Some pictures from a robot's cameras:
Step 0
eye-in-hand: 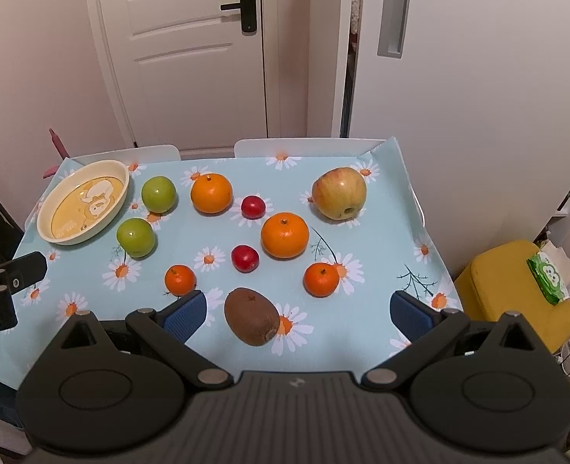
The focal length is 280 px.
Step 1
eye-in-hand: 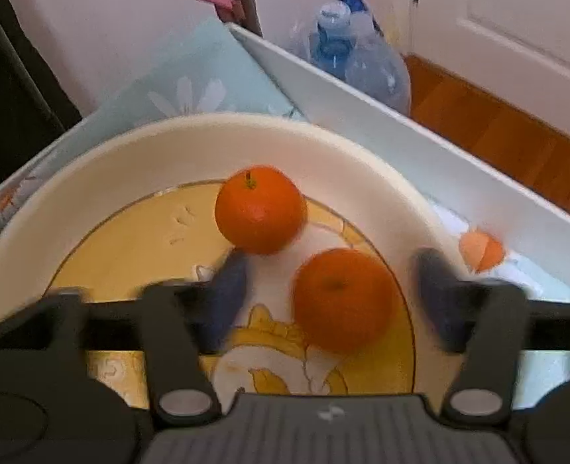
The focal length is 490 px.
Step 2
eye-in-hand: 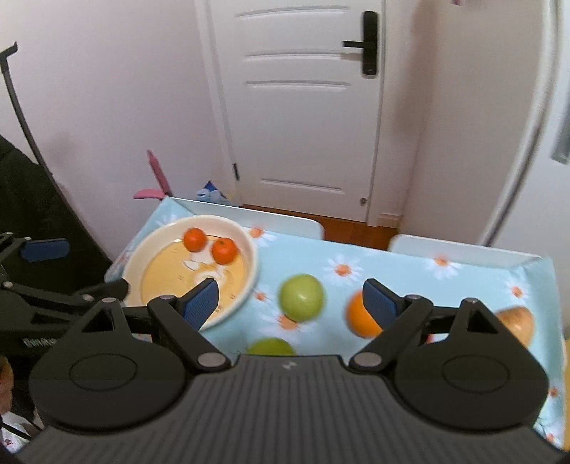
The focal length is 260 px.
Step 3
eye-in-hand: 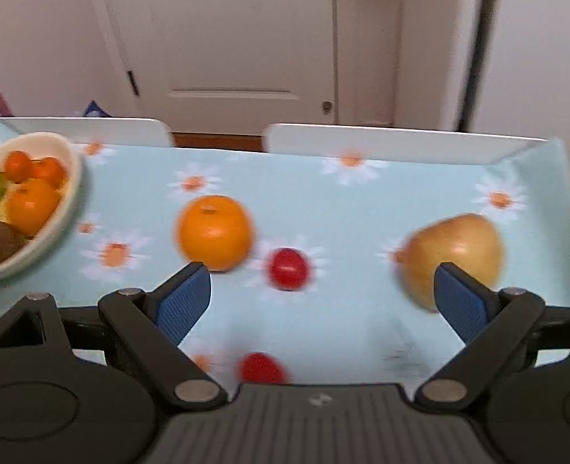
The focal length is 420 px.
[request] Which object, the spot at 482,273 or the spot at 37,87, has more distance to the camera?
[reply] spot at 37,87
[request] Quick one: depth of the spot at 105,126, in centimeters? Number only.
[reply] 41.9
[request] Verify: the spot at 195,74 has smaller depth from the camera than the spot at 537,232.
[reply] No
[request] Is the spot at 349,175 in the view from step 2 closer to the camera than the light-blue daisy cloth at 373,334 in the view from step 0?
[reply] No
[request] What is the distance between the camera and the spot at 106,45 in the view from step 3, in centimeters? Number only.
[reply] 130.0
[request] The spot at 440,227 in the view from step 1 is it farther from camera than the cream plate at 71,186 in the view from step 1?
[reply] No
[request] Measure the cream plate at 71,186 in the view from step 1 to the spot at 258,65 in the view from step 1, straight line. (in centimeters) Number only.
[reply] 11.1
